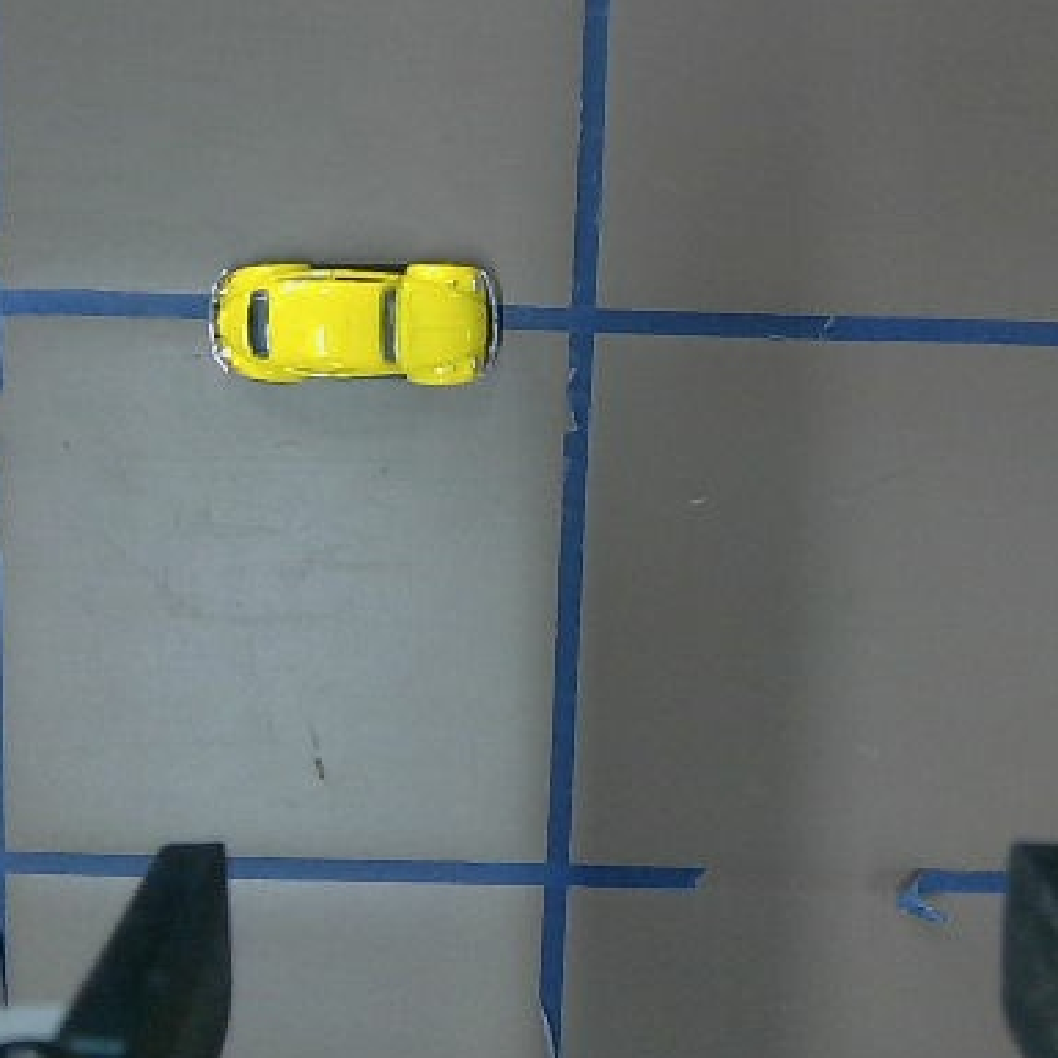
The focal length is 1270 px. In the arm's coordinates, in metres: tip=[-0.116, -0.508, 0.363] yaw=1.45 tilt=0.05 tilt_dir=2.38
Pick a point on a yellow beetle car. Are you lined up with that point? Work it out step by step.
Yellow beetle car: at (289, 322)
Going straight down, the gripper lands at: (520, 487)
Gap right in the image ≈ -0.087 m
Gap up in the image ≈ 0.070 m
Image right, in the arm's axes = (cos(yaw), sin(yaw)) = (cos(1.45), sin(1.45)) = (0.121, 0.993)
Image up, in the arm's axes = (-sin(yaw), cos(yaw)) = (-0.993, 0.121)
Move = gap right · image right + gap up · image up = -0.087 · (0.121, 0.993) + 0.070 · (-0.993, 0.121) = (-0.080, -0.078) m
New position = tip + move = (-0.116, -0.508) + (-0.080, -0.078) = (-0.196, -0.586) m
Distance to move = √((-0.080)² + (-0.078)²) = 0.112 m
Lined up (within 0.02 m)? 0.112 ≥ 0.02, so no
